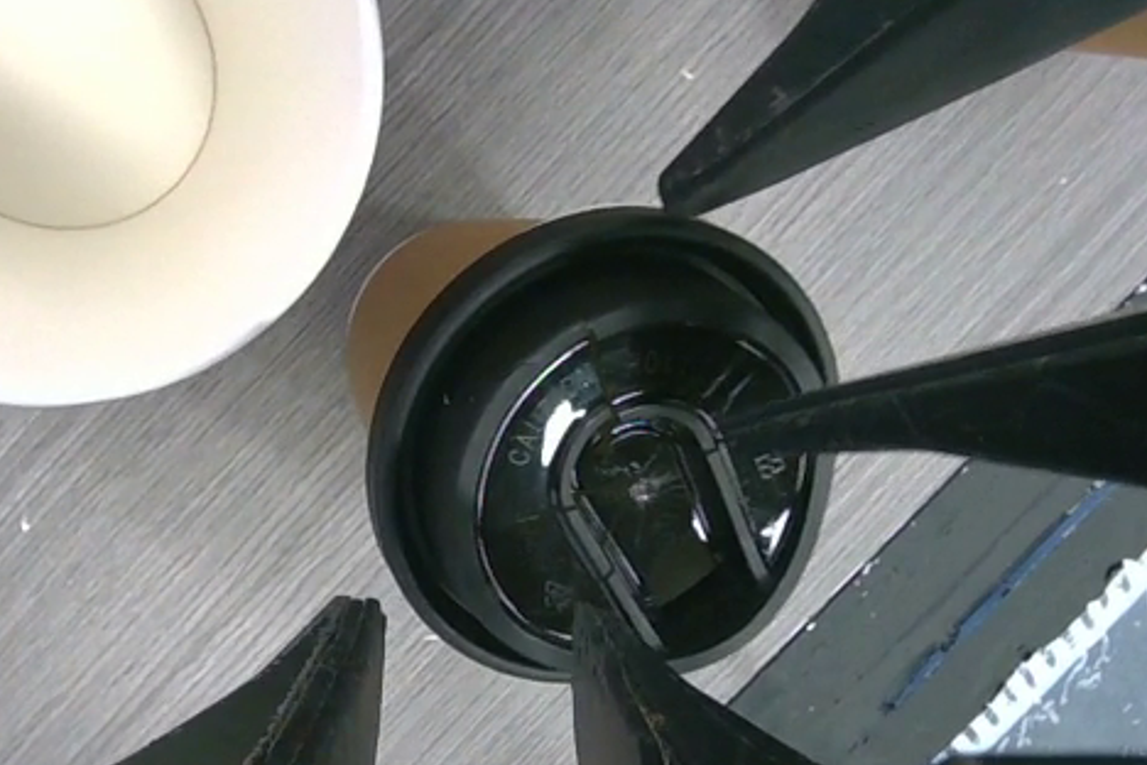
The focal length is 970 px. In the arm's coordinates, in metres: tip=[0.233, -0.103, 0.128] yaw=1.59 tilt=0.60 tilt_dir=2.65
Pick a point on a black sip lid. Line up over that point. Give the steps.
Black sip lid: pixel (555, 467)
Spot straight below the gripper: (444, 579)
Offset right in the image ≈ 0.016 m
Offset up in the image ≈ 0.021 m
Image right, in the arm's axes = (cos(yaw), sin(yaw)) = (cos(1.59), sin(1.59)) = (-0.019, 1.000)
Image up, in the arm's axes = (-sin(yaw), cos(yaw)) = (-1.000, -0.019)
Move = offset right * image right + offset up * image up = 0.016 * (-0.019, 1.000) + 0.021 * (-1.000, -0.019) = (-0.021, 0.016) m
New position = tip + move = (0.233, -0.103) + (-0.021, 0.016) = (0.212, -0.087) m
Length of the move = sqrt((-0.021)^2 + 0.016^2) = 0.026 m
Lined up before moving (within 0.02 m)? 0.026 >= 0.02, so no
